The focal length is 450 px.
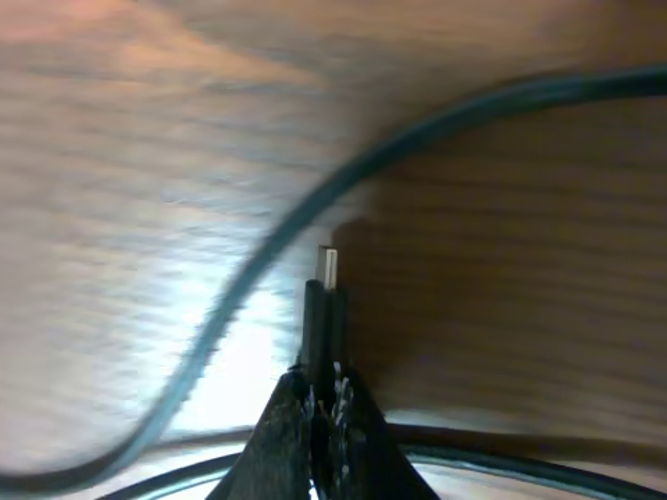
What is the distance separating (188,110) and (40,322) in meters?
0.07

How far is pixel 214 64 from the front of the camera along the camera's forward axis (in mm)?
87

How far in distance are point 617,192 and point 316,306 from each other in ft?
0.19

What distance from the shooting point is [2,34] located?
0.09 meters

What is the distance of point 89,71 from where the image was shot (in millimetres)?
91

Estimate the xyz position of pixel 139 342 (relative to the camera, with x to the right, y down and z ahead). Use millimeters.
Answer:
(-45, 22, 103)

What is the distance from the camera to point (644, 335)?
86mm

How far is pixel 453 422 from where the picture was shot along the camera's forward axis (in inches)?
3.77

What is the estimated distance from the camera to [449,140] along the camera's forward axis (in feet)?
0.27

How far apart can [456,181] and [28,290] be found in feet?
0.33

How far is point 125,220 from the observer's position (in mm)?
97

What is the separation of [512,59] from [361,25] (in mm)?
27

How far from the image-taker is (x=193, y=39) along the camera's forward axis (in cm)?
8.6

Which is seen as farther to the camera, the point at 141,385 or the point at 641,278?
the point at 141,385

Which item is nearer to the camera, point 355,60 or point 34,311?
point 355,60

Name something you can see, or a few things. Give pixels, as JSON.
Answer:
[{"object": "black cable plug", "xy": [325, 318]}]

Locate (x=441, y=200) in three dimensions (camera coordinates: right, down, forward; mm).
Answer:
(20, -9, 86)
